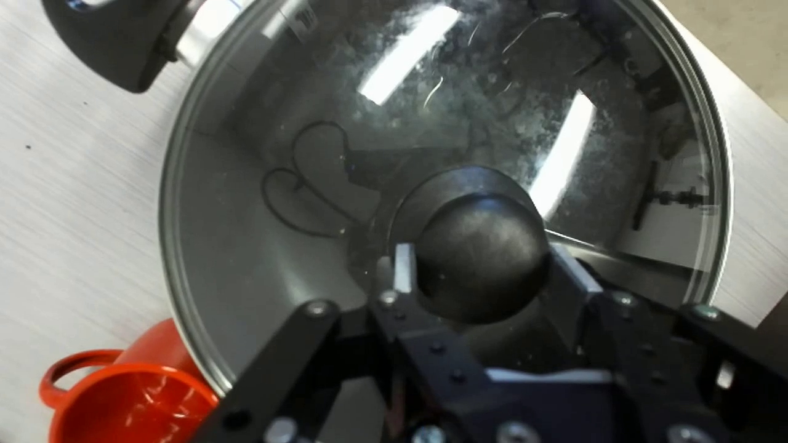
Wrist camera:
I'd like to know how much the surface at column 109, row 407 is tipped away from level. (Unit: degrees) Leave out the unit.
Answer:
77
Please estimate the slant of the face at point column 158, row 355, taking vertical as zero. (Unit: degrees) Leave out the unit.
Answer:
5
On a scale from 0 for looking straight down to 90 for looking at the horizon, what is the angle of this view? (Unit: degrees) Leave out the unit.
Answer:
11
